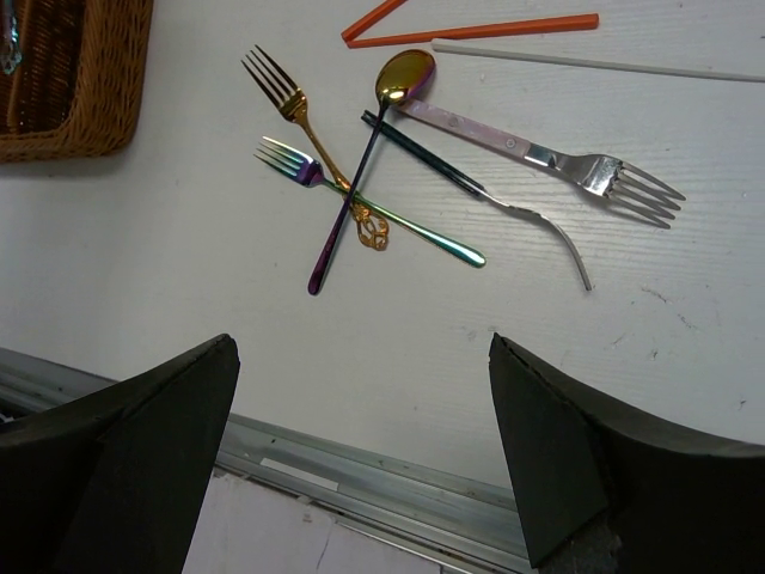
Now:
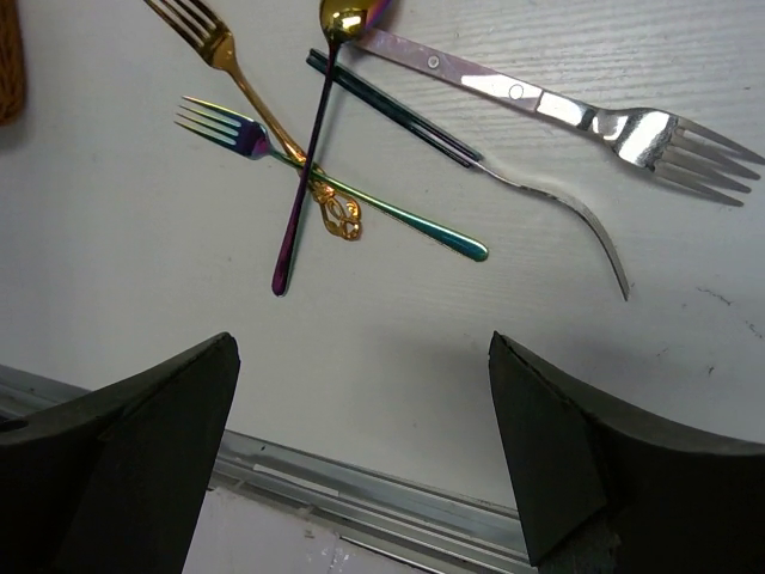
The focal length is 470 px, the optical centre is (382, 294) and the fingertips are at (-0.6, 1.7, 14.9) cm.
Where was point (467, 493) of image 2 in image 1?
[457, 475]
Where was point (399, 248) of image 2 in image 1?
[416, 256]
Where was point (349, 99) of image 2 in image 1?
[390, 146]
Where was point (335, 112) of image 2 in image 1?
[377, 154]
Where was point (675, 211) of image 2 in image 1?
[624, 230]
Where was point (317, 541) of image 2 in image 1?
[314, 525]
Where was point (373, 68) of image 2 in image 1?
[409, 126]
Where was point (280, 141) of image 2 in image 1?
[332, 174]
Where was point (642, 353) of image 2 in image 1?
[602, 341]
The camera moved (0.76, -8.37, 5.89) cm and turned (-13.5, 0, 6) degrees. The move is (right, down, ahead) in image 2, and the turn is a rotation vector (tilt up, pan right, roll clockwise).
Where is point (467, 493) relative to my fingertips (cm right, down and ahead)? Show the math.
Same point in image 1: (457, 475)
Lens distortion: small
Without the rotation = (457, 475) rotated by (13.5, 0, -6) degrees = (465, 348)
Disparity in y = 348 - 493 = -145 px
Pixels from centre = 348 - 294 = 54 px
Depth = (focal length × move down - pixels from centre × move ahead) / disparity = (470 × (-8.37) - 54 × 5.89) / (-145) = (-3933.9 - 318.06) / (-145) = -4251.96 / (-145) = 29.3 cm
Right of the camera = (x - centre x) × depth / focal length = (467 - 382) × 29.3 / 470 = 5.3 cm
Down from the camera = (y - centre y) × depth / focal length = (493 - 294) × 29.3 / 470 = 12.4 cm
From the fingertips = (right, down, depth) - fingertips = (5.3, 12.4, 29.3) - (-0.6, 1.7, 14.9) = (5.9, 10.7, 14.4) cm
Between the fingers? no
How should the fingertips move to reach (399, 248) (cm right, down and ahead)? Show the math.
Same point in image 1: (416, 256)
Lens distortion: small
Without the rotation = (416, 256) rotated by (13.5, 0, -6) degrees = (407, 137)
Disparity in y = 137 - 248 = -111 px
Pixels from centre = 137 - 294 = -157 px
Depth = (focal length × move down - pixels from centre × move ahead) / disparity = (470 × (-8.37) - (-157) × 5.89) / (-111) = (-3933.9 - (-924.73)) / (-111) = -3009.17 / (-111) = 27.1 cm
Right of the camera = (x - centre x) × depth / focal length = (399 - 382) × 27.1 / 470 = 1.0 cm
Down from the camera = (y - centre y) × depth / focal length = (248 - 294) × 27.1 / 470 = -2.7 cm
From the fingertips = (right, down, depth) - fingertips = (1.0, -2.7, 27.1) - (-0.6, 1.7, 14.9) = (1.6, -4.4, 12.2) cm
Between the fingers? no
